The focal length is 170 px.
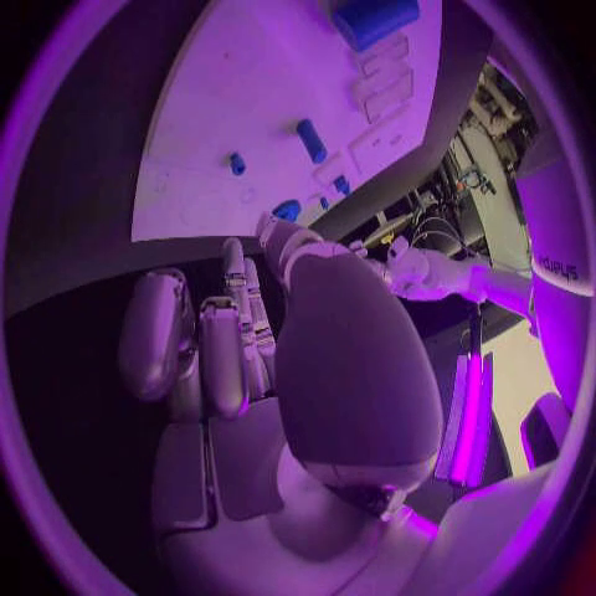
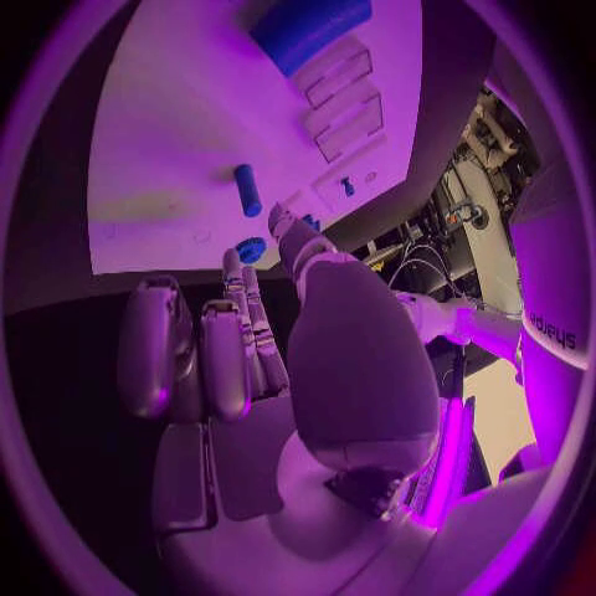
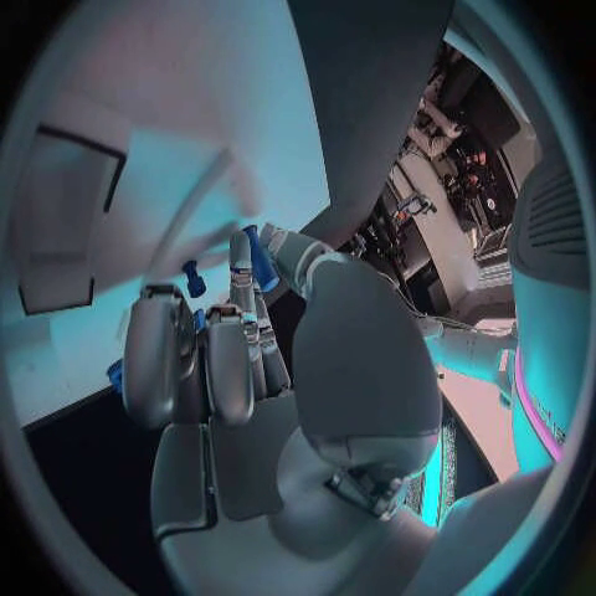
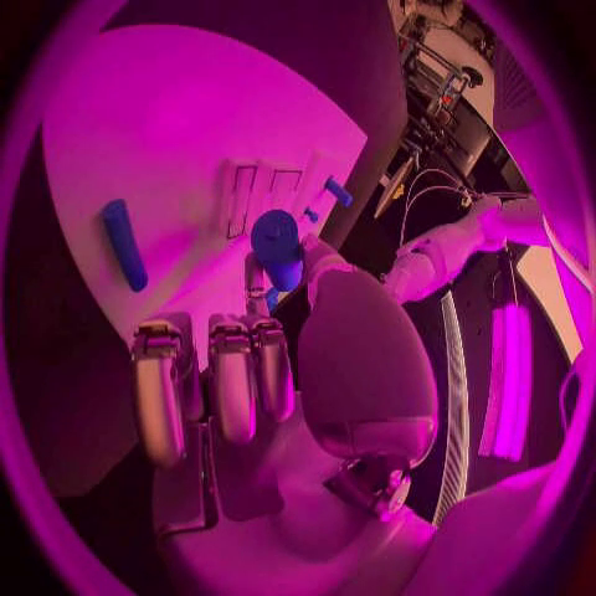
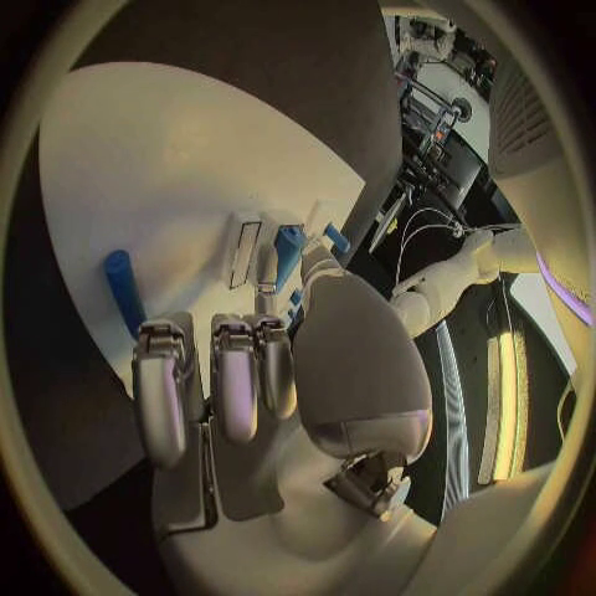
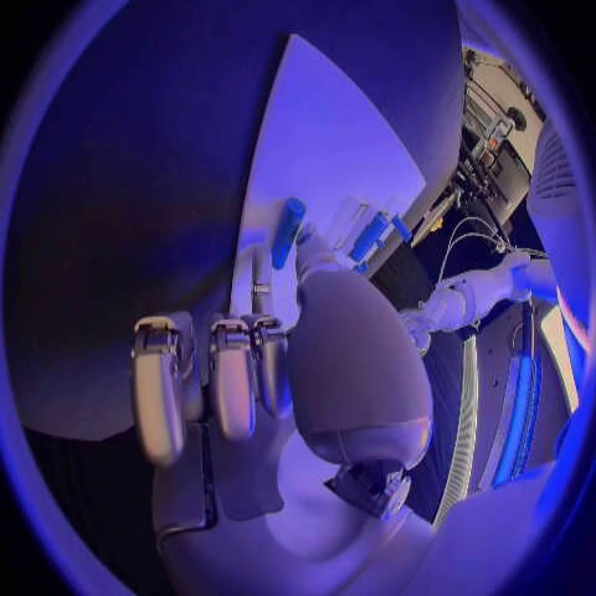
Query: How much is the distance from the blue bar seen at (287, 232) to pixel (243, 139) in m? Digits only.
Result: 0.060
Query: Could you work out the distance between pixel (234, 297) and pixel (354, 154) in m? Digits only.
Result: 0.151
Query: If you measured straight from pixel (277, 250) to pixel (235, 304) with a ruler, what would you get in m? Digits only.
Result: 0.072
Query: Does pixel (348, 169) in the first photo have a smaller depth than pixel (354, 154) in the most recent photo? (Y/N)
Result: N.
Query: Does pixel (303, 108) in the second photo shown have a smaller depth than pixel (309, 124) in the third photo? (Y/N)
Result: N.
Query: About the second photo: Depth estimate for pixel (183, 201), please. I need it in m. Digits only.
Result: 0.138
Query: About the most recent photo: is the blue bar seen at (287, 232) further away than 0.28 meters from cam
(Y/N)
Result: N.
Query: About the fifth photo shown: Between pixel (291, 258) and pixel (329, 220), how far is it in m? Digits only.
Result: 0.145
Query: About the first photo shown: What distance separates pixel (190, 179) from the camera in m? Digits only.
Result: 0.138
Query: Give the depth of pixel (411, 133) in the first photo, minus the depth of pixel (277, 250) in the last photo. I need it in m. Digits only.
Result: 0.081
